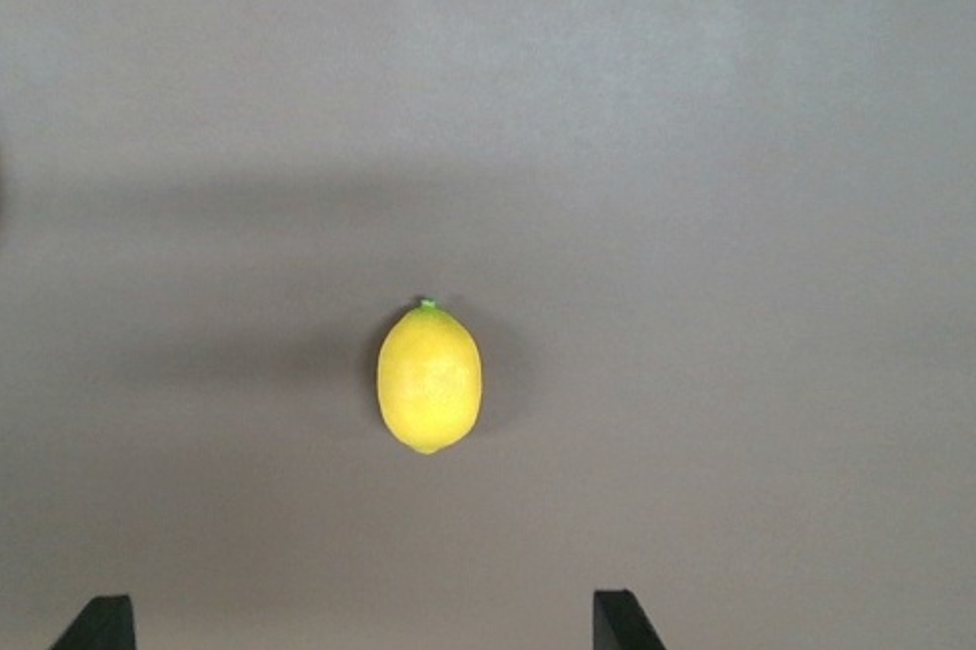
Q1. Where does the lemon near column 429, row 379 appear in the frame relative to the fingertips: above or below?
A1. above

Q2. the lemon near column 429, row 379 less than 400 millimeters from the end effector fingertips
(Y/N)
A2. Y

